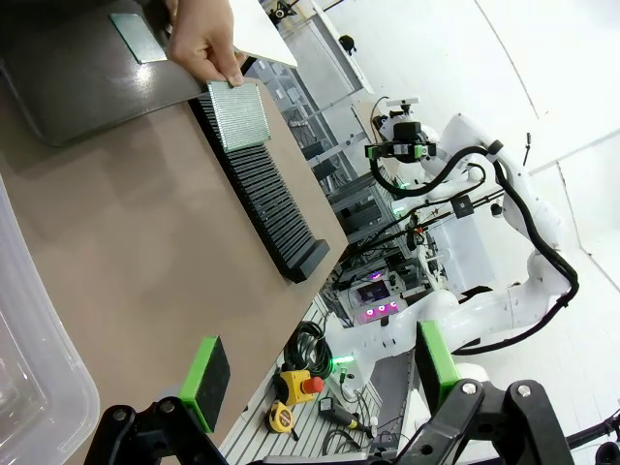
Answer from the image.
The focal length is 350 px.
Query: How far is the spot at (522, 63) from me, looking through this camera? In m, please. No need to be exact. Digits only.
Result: 3.2
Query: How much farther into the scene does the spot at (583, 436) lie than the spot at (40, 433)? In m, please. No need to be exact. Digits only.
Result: 0.4
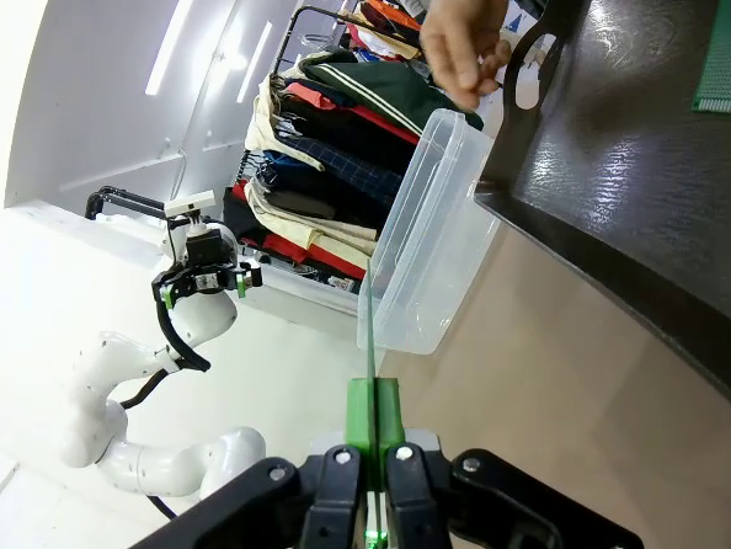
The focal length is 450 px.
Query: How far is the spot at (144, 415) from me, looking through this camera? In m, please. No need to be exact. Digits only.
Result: 2.0
